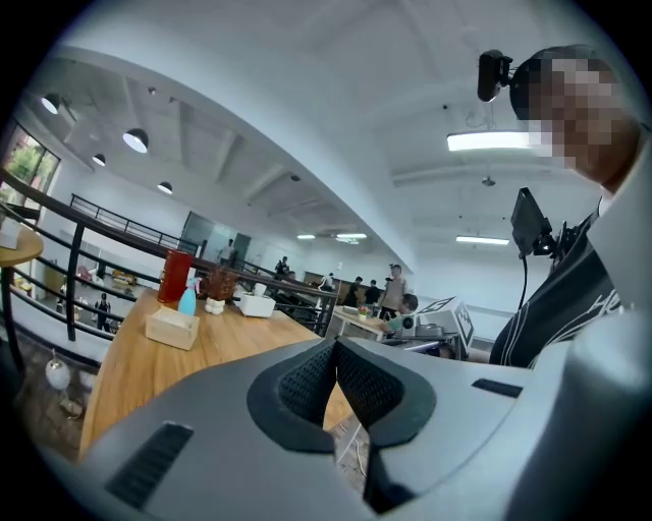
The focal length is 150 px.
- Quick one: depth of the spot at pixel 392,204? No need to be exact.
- 123 inches.
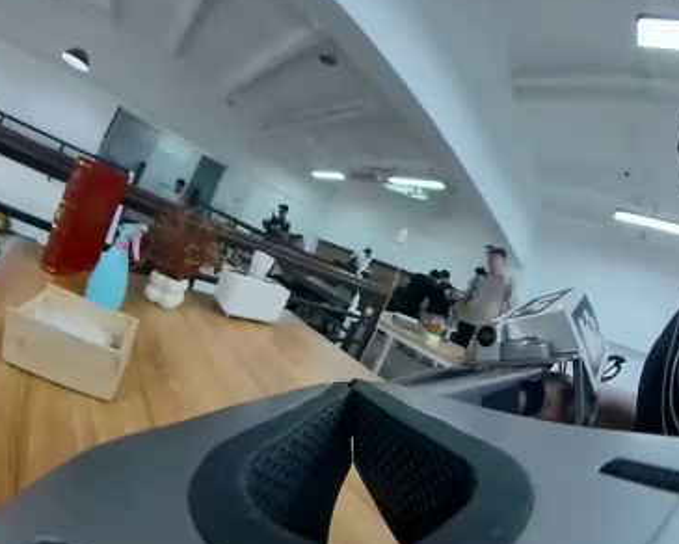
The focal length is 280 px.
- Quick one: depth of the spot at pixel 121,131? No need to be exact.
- 158 inches.
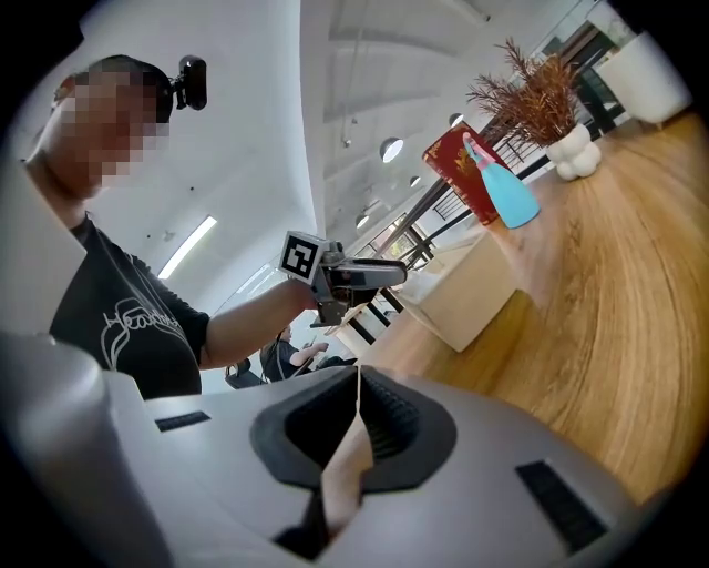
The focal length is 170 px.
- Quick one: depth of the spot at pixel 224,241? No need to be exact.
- 113 inches.
